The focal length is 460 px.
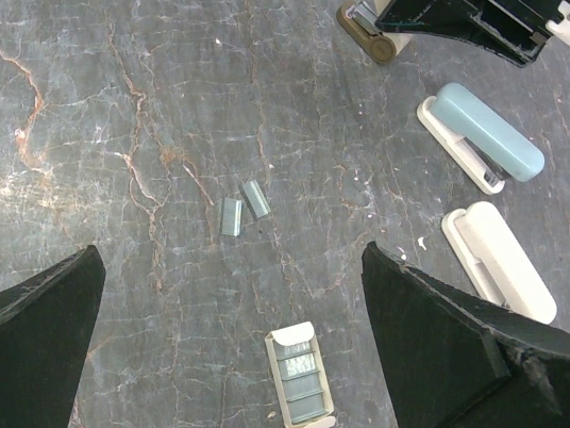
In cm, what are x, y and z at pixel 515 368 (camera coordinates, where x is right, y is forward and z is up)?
(3.4, 7.3, -2.3)

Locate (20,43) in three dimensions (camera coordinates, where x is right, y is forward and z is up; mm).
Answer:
(-171, 278, 111)

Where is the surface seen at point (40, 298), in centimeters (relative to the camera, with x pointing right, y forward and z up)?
(-5.4, 9.7, -1.9)

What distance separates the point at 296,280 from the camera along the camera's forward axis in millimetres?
326

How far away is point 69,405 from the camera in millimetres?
117

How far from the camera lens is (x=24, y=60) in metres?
0.28

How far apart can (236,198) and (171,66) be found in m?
0.11

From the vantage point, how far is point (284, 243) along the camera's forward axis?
329mm

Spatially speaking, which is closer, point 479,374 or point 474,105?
point 479,374

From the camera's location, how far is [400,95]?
16.59 inches

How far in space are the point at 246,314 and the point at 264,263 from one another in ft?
0.12

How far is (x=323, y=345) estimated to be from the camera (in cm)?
32.3

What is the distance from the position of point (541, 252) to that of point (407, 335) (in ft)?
1.29

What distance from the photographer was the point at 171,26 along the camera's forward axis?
0.33 metres

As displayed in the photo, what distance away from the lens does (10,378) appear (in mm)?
84

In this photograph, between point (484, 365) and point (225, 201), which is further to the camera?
point (225, 201)

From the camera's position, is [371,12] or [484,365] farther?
[371,12]

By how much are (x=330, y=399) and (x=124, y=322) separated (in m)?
0.14

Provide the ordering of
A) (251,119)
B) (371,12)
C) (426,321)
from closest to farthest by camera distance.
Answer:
(426,321)
(251,119)
(371,12)

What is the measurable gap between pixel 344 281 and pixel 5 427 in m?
0.28

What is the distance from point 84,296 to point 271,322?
0.20m

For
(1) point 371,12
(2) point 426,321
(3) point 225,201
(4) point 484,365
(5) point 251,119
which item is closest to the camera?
(4) point 484,365

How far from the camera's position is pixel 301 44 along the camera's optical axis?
1.262 ft
